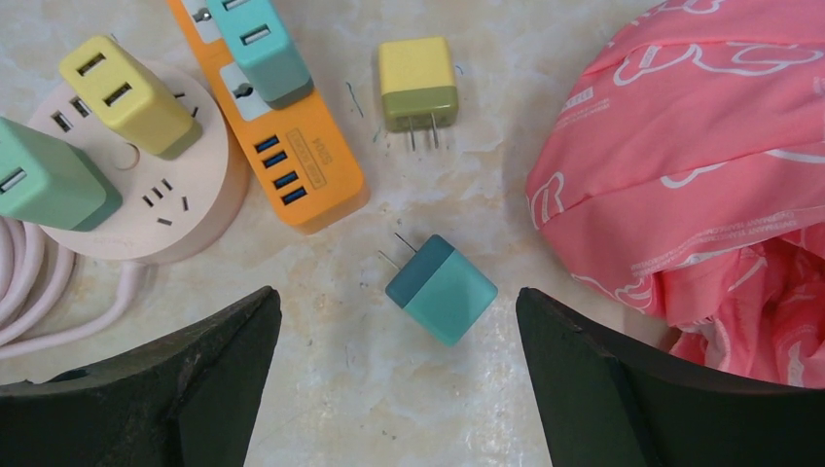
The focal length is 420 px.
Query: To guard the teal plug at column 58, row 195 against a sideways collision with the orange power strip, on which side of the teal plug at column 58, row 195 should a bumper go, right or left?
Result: Right
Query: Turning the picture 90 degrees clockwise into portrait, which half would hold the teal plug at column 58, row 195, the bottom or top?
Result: Top
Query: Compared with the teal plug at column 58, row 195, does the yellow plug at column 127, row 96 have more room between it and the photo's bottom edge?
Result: Yes
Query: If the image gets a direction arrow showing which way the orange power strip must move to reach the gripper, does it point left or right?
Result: Right
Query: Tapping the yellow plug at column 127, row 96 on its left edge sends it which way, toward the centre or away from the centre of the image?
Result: Toward the centre
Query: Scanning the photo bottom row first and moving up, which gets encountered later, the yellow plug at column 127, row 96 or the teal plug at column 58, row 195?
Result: The yellow plug
